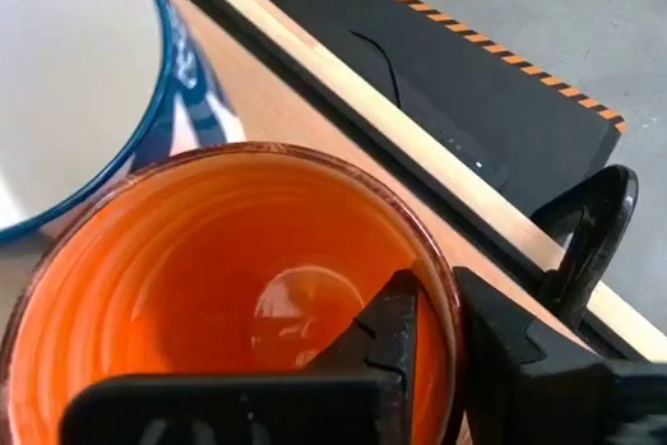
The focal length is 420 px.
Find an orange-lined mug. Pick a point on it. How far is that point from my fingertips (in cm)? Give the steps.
Where the fingertips would meet: pixel (436, 287), depth ≈ 10.9 cm
Orange-lined mug: pixel (218, 268), depth ≈ 12.2 cm
Forward = object depth - fingertip depth = 12.2 - 10.9 = 1.3 cm
Right of the fingertips ≈ -6.3 cm
Down from the fingertips ≈ -0.3 cm
Total distance = √(forward² + right² + down²) = √(1.3² + (-6.3)² + (-0.3)²) = 6.4 cm
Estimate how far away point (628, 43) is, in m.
1.241
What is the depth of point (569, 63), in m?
1.213
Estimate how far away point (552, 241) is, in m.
0.228
